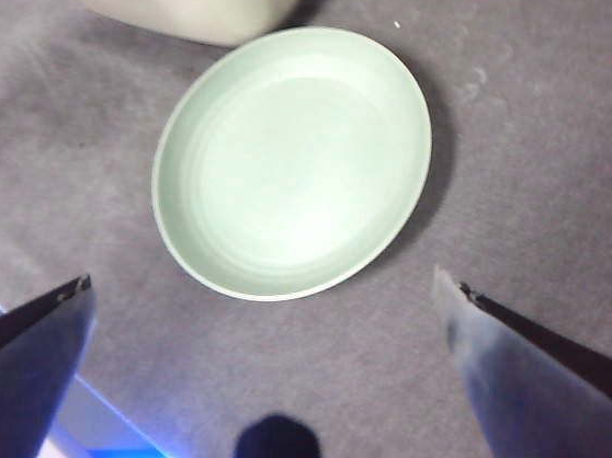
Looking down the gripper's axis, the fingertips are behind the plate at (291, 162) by 8.7 in.
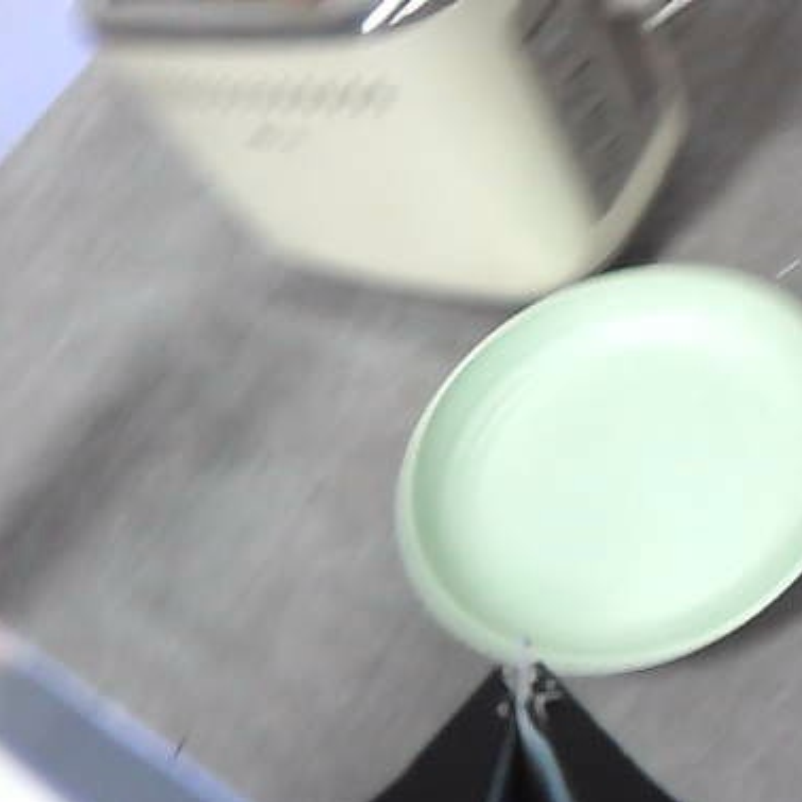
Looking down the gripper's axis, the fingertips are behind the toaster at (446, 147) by 12.1 in.
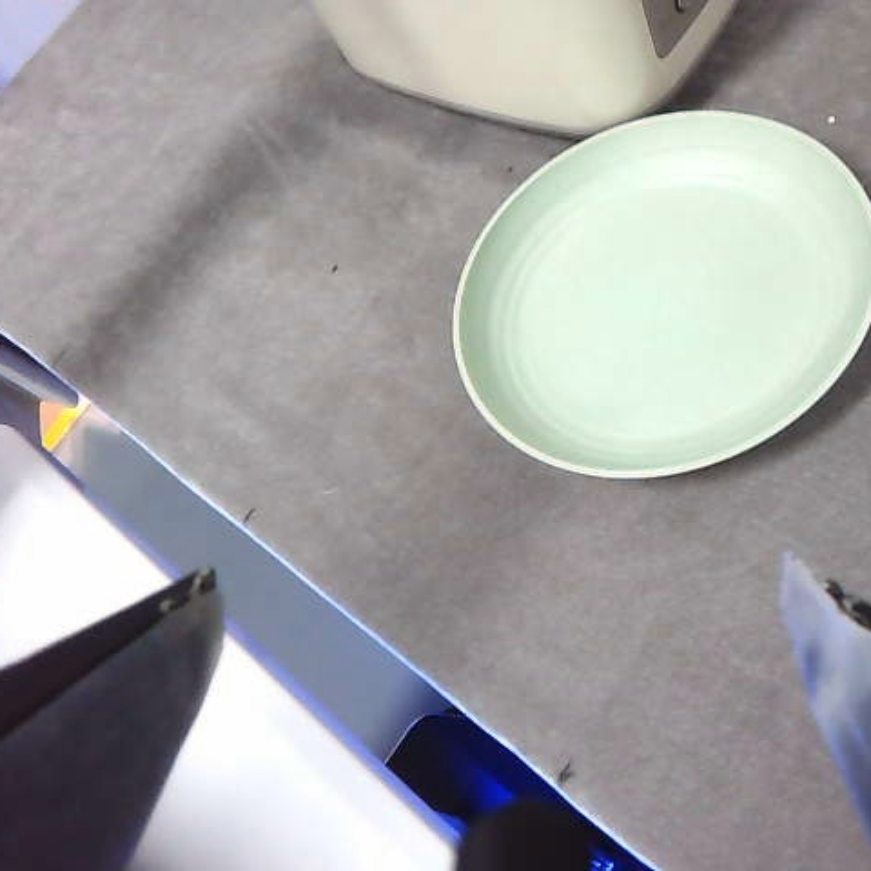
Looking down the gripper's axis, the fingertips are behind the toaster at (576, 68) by 12.6 in.
